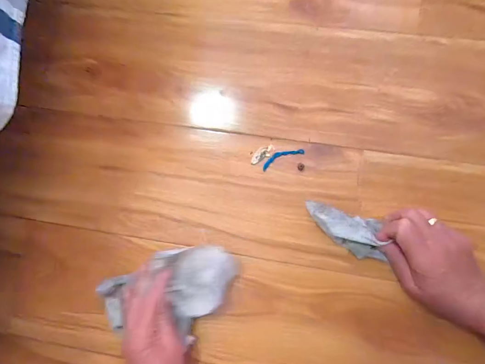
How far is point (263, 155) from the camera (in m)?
0.396
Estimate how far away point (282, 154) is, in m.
0.392
